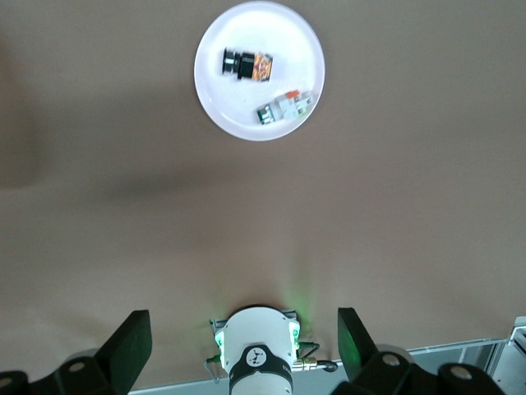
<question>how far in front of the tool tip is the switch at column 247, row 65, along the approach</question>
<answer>The switch at column 247, row 65 is 0.294m ahead.</answer>
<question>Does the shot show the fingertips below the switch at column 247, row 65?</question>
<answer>Yes.</answer>
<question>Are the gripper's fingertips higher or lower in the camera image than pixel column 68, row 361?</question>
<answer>In the camera image, the gripper's fingertips appear higher than pixel column 68, row 361.</answer>
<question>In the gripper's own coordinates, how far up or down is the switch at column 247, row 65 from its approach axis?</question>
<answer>Move the gripper 0.208m up.</answer>
